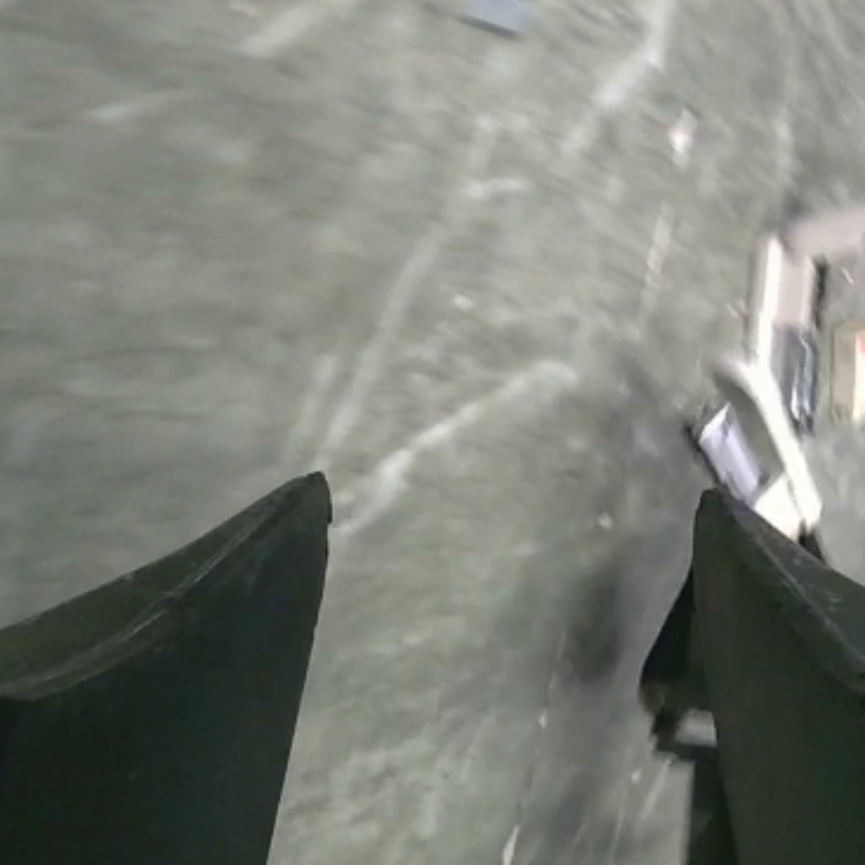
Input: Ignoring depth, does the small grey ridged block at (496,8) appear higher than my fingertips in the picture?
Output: Yes.
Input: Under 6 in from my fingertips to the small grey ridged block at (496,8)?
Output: No.
